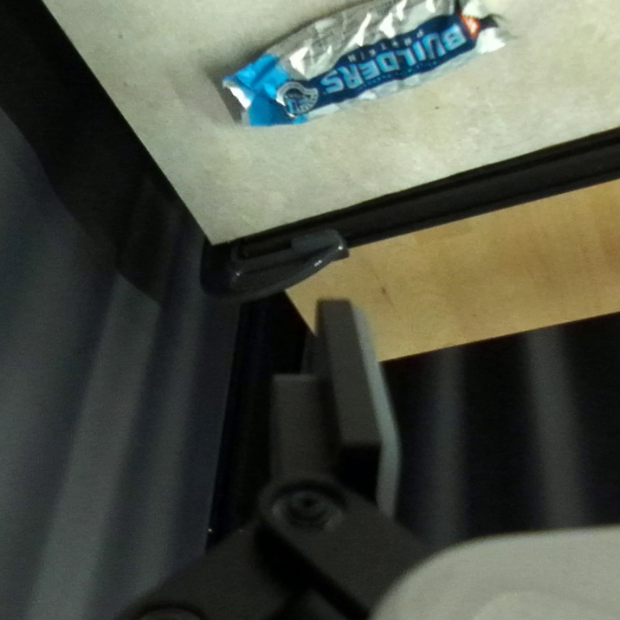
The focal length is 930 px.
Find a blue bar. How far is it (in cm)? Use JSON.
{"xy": [363, 52], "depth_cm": 47.1}
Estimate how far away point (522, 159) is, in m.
0.54
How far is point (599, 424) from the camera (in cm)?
80.3
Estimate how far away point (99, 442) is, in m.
0.76
